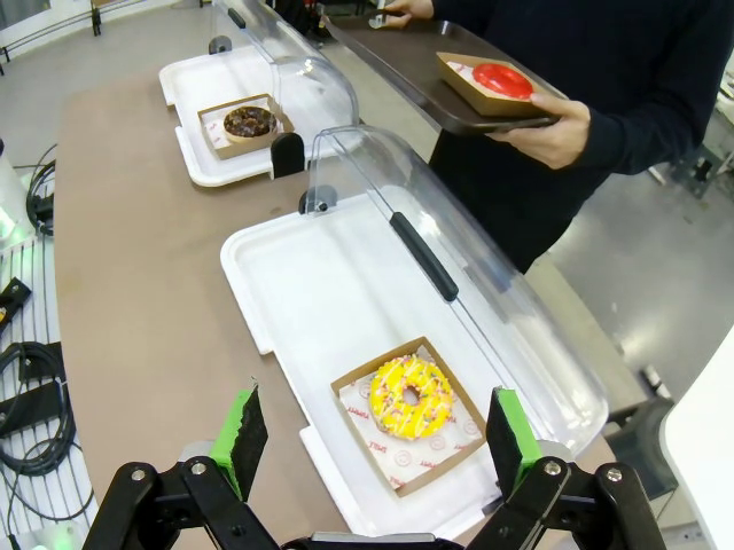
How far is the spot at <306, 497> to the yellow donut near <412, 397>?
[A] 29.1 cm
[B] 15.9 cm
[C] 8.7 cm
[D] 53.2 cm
[B]
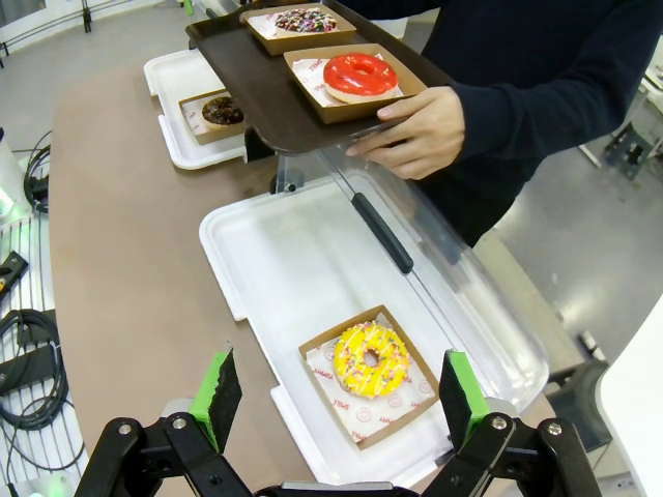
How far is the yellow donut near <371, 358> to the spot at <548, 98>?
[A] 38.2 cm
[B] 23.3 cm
[A]
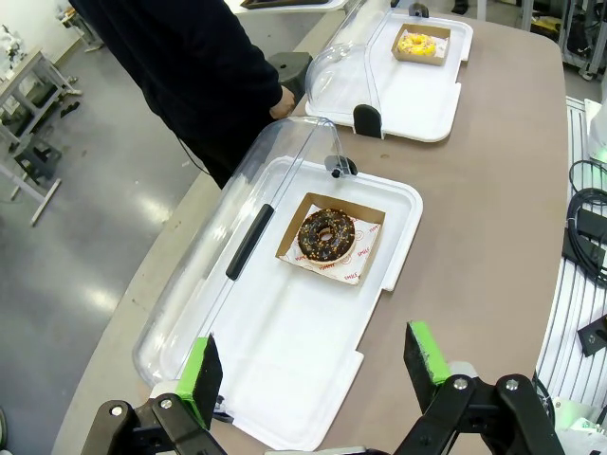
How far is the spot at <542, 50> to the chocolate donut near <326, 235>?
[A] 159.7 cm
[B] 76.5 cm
[B]
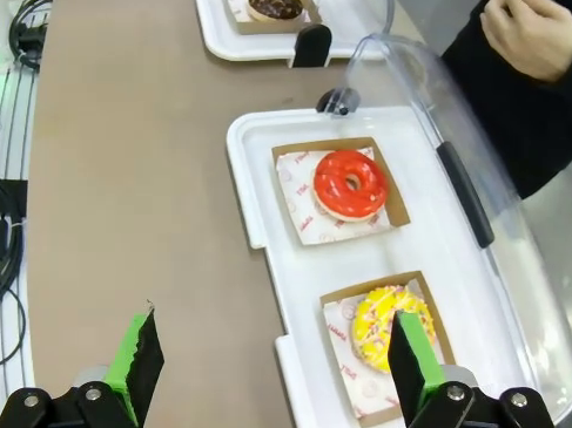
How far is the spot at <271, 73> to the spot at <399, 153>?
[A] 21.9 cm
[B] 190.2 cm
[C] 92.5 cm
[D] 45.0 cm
[A]
